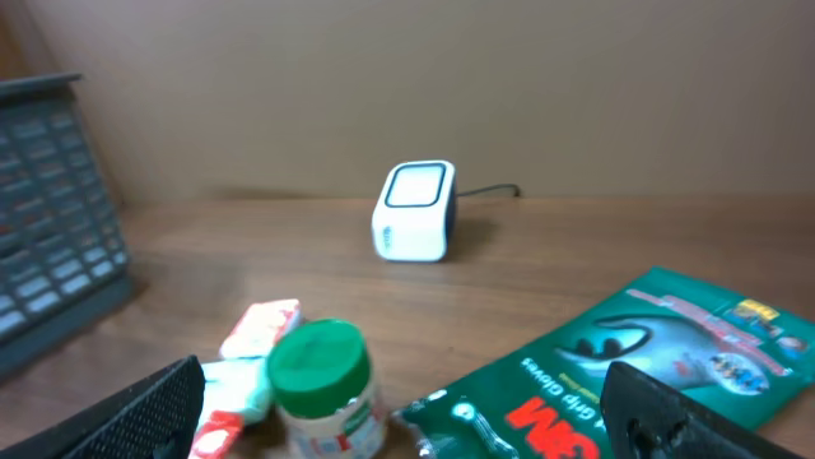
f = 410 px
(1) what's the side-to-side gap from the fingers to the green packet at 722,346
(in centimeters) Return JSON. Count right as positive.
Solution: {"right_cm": 22.8}
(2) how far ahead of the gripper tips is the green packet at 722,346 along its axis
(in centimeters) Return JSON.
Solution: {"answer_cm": 16.3}
